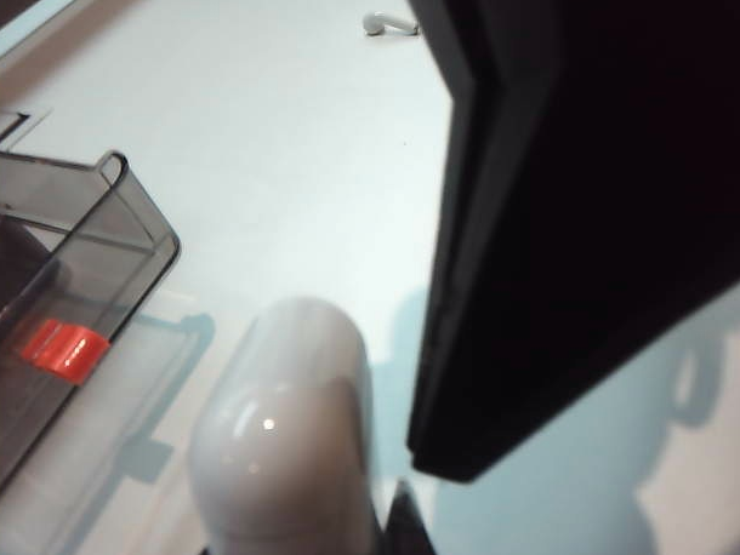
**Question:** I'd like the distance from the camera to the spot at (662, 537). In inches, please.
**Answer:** 6.4

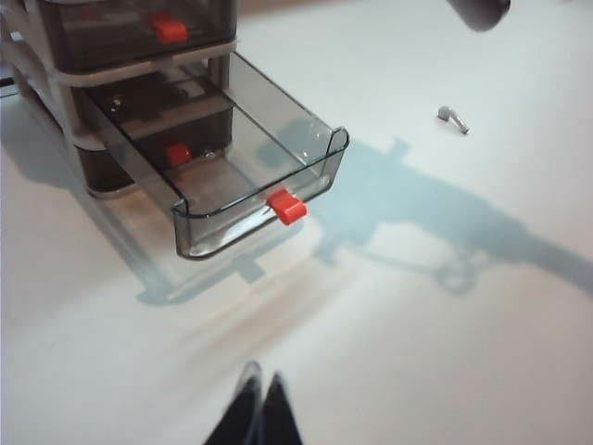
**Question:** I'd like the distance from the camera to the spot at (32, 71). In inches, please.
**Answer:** 12.4

